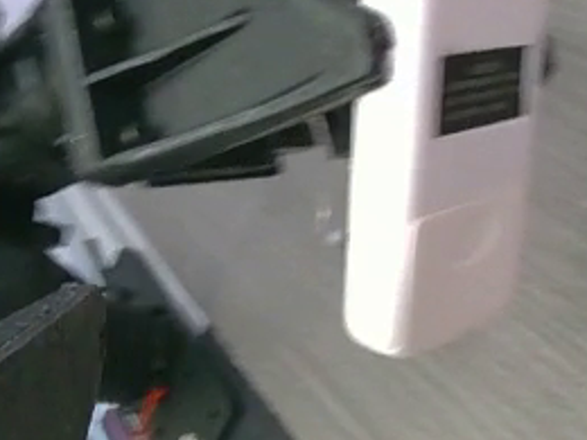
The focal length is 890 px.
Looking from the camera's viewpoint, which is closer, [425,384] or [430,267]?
[430,267]

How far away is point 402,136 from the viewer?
177 millimetres

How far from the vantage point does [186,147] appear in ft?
0.672

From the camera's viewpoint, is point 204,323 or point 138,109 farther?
point 204,323

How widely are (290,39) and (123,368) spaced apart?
371mm

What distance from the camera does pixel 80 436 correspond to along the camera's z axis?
0.143 meters

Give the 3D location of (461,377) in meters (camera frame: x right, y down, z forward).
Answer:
(0.071, 0.066, 0.369)

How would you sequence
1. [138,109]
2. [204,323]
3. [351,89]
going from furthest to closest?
[204,323] → [138,109] → [351,89]

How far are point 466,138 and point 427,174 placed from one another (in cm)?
1.4

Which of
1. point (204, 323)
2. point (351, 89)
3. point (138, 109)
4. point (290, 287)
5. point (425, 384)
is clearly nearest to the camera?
point (351, 89)

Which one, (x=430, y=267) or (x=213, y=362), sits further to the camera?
(x=213, y=362)

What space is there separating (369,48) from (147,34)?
67 millimetres

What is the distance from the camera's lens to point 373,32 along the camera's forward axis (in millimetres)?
171

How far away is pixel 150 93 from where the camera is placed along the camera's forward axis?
21.6 cm

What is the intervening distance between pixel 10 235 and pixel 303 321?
0.170m

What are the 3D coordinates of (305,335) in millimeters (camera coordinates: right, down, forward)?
(7, 60, 461)

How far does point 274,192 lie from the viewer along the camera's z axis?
1.698 ft

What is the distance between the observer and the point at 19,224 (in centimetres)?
34.7

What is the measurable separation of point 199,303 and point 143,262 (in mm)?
79

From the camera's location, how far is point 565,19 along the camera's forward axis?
1.219ft

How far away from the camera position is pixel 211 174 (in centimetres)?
24.6

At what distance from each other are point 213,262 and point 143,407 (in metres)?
0.096

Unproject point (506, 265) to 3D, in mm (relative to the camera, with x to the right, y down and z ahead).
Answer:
(52, 11, 212)
